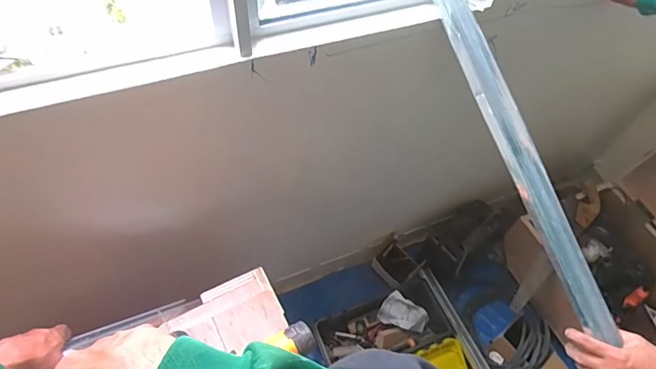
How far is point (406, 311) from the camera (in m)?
1.363
